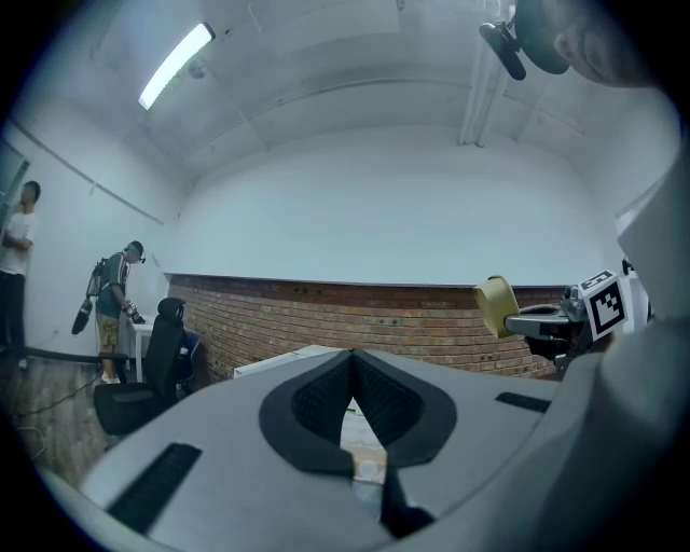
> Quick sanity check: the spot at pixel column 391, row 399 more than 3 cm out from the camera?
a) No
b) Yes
b
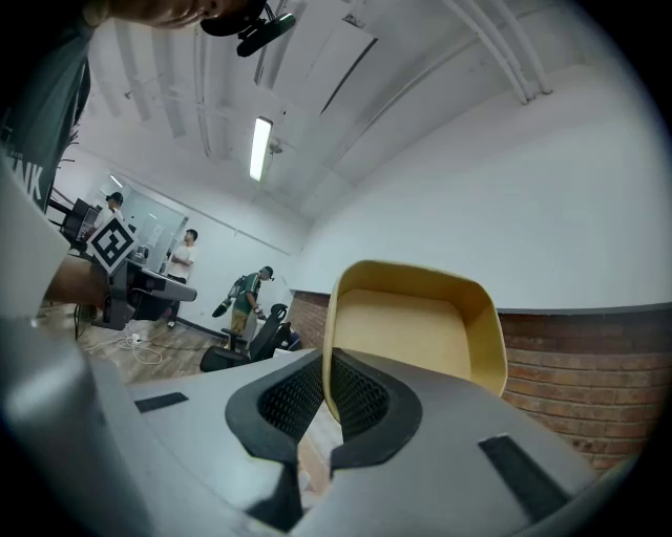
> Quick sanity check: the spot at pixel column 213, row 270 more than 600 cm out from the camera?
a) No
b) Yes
a
